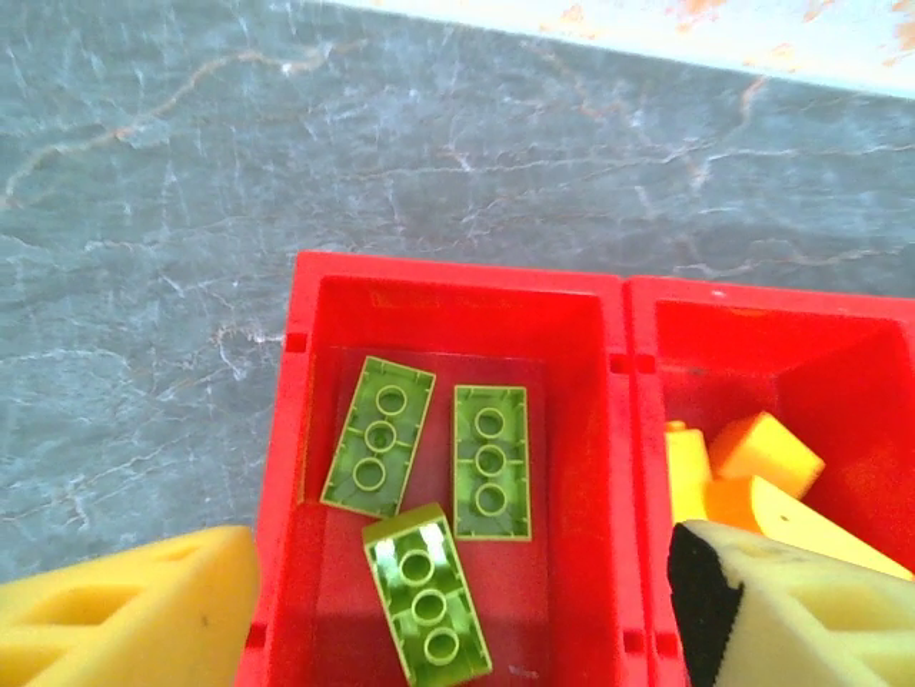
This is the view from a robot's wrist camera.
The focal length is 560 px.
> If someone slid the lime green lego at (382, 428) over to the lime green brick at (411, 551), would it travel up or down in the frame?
down
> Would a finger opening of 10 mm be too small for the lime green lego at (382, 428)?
yes
